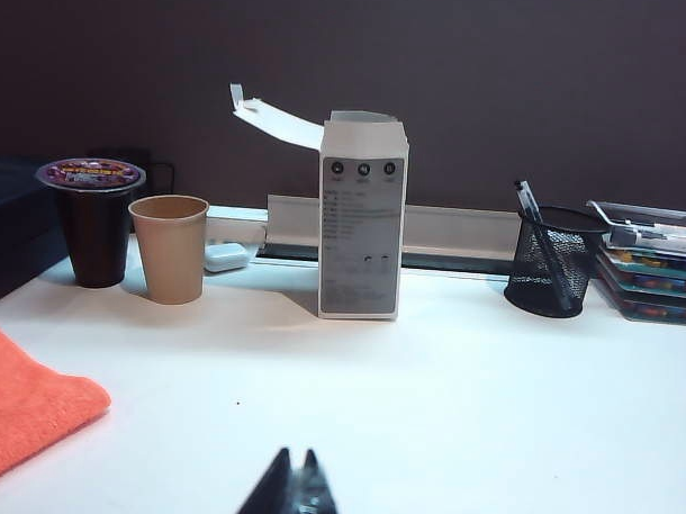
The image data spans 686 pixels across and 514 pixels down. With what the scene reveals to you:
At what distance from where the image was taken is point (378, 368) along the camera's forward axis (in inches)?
17.23

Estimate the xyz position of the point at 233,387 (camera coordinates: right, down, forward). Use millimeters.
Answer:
(-86, 102, 400)

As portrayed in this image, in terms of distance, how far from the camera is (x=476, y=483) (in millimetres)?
327

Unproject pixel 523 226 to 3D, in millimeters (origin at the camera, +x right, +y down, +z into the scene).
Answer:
(199, -33, 562)

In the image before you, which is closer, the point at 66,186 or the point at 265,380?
the point at 265,380

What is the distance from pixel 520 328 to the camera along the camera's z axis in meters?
0.517

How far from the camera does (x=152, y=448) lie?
0.338m

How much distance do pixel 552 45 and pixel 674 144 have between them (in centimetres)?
22.0

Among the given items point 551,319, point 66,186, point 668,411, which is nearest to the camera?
point 668,411

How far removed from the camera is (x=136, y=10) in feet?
2.145

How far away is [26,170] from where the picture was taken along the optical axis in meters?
0.608

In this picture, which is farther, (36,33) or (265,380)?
(36,33)

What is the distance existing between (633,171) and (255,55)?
1.762 feet

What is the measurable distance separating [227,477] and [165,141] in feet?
1.736

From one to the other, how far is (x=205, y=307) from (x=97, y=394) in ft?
0.560

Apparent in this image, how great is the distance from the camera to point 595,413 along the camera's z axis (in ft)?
1.308

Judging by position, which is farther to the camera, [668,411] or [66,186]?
[66,186]

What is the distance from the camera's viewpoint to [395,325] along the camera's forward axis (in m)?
0.506

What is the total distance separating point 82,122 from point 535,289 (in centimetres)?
62.9

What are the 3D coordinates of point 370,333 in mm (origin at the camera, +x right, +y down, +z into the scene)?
(27, 74, 489)

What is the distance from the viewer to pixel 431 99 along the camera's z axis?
0.684 m

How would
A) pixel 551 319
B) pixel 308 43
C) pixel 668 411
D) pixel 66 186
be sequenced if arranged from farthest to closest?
pixel 308 43
pixel 551 319
pixel 66 186
pixel 668 411

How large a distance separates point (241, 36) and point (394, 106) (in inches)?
8.52
